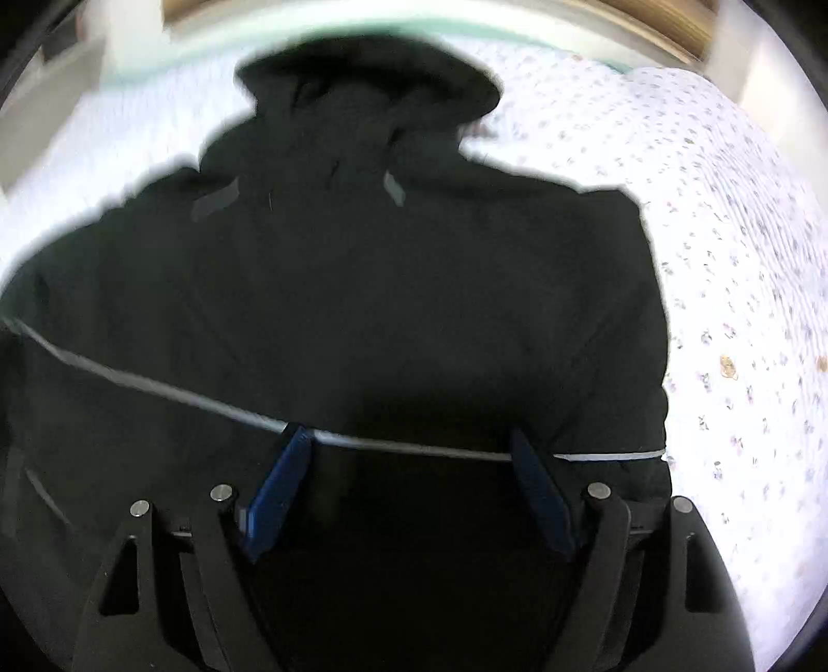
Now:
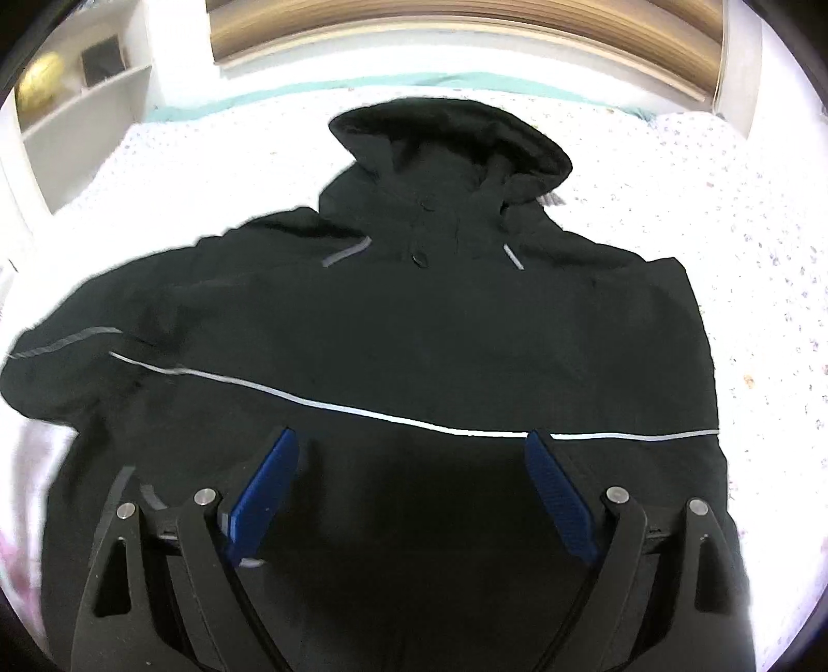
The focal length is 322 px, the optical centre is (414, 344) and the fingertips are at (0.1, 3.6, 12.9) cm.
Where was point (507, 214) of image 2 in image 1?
[399, 143]
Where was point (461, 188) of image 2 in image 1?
[359, 121]
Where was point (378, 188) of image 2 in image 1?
[264, 131]
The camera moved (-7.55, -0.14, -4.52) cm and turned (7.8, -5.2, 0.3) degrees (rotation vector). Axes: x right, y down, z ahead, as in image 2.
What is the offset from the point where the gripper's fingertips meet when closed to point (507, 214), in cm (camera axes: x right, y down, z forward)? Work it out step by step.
Match in image 1: (399, 143)
Lens distortion: too large to triangulate
Depth ≈ 27.8 cm
Right of the camera ≈ 8.9 cm
Down from the camera ≈ -12.3 cm
From the fingertips = (right, down, depth) − fingertips = (8.9, -12.3, 27.8) − (0.1, 3.6, 12.9) = (8.8, -15.9, 14.9) cm
Between the fingers? no
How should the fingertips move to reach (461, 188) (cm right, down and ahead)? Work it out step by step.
Match in image 1: (359, 121)
Lens distortion: too large to triangulate
Depth ≈ 29.7 cm
Right of the camera ≈ 4.8 cm
Down from the camera ≈ -15.9 cm
From the fingertips = (right, down, depth) − fingertips = (4.8, -15.9, 29.7) − (0.1, 3.6, 12.9) = (4.7, -19.5, 16.8) cm
Between the fingers? no
